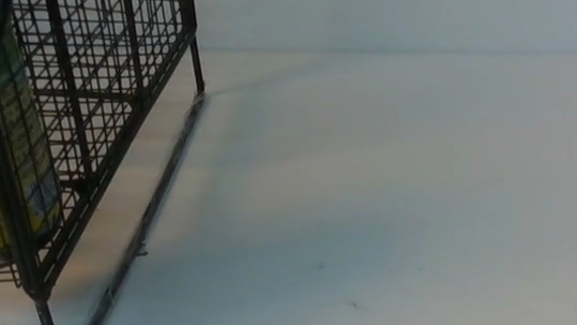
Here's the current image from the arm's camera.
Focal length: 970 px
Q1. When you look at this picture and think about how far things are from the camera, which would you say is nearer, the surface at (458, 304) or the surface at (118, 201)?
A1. The surface at (458, 304)

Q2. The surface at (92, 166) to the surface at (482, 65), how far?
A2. Approx. 10.7 inches

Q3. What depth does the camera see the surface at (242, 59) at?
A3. Approx. 23.9 inches

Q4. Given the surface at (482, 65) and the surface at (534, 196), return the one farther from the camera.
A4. The surface at (482, 65)

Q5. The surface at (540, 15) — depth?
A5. Approx. 22.6 inches

